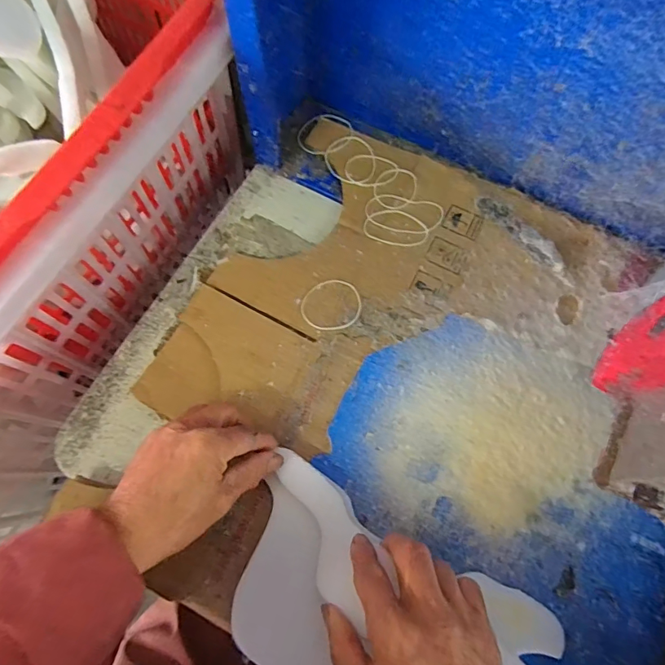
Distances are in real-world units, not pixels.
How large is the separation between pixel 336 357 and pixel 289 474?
0.115 metres

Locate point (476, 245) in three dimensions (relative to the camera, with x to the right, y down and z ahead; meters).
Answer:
(0.148, -0.089, 0.473)

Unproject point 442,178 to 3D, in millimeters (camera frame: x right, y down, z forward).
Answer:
(118, -166, 496)

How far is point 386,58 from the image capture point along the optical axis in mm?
453

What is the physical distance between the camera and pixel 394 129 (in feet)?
1.700

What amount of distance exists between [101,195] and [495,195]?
1.243 feet

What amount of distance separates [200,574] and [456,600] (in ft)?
0.664

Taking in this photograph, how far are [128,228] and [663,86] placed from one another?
0.479m

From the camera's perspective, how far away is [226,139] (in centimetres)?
55.1

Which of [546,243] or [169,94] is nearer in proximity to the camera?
[169,94]

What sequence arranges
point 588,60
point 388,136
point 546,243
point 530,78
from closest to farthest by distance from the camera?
point 588,60
point 530,78
point 546,243
point 388,136

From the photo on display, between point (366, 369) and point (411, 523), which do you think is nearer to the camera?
point (411, 523)

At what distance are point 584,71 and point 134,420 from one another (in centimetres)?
48.3

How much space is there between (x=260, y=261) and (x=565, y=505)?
1.163ft

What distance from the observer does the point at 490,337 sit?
439 mm

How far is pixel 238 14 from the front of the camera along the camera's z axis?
0.357 metres

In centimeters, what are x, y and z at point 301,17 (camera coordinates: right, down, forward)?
(-3.0, -30.4, 44.5)

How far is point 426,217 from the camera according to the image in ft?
1.581

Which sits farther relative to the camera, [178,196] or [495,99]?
[178,196]

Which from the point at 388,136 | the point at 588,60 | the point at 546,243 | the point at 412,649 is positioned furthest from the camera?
the point at 388,136

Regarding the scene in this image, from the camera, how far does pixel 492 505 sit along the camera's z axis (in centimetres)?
38.3

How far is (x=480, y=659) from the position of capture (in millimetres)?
263

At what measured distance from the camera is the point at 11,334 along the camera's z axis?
1.257 feet
